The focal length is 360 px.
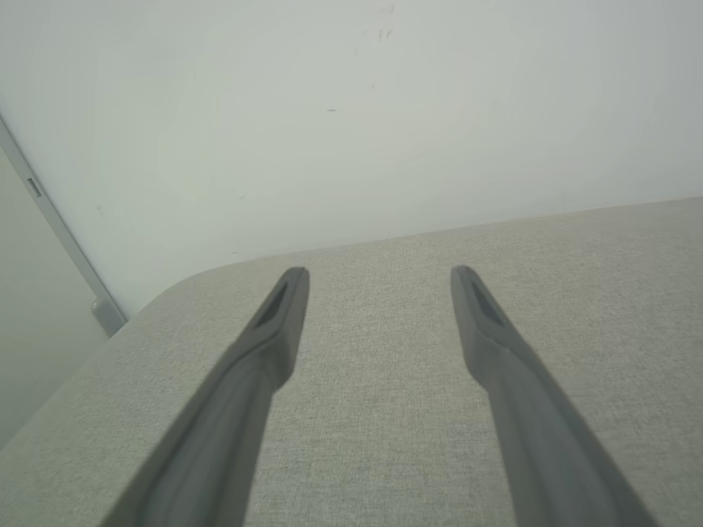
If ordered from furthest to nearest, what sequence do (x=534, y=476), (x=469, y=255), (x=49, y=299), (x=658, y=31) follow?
(x=49, y=299), (x=658, y=31), (x=469, y=255), (x=534, y=476)

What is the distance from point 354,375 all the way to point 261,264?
29.3 cm

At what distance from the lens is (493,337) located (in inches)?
2.98

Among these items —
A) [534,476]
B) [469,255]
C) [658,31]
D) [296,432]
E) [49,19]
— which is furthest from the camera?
[49,19]

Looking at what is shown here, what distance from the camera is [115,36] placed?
0.60 metres

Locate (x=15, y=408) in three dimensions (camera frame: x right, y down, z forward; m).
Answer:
(-0.611, 0.264, 0.698)

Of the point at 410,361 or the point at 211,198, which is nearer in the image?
the point at 410,361

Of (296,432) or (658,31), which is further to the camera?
(658,31)

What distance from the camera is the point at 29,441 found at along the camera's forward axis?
33.5cm

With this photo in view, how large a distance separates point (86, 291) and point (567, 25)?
106.8 centimetres

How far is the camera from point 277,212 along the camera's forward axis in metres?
0.72

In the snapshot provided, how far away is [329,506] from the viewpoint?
0.20m

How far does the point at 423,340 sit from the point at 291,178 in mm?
474

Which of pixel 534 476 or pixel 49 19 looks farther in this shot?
pixel 49 19

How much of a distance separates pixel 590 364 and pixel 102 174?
85.8cm

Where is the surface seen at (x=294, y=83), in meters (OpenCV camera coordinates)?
(-0.092, -0.294, 0.587)

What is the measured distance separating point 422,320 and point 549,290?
0.379 feet

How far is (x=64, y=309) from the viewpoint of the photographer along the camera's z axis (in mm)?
807

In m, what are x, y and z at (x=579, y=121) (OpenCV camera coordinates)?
(0.371, -0.232, 0.532)

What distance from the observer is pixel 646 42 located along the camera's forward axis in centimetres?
46.3

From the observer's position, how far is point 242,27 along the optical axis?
56.0 cm

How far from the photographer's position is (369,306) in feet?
1.15

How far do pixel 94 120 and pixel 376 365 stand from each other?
712 mm
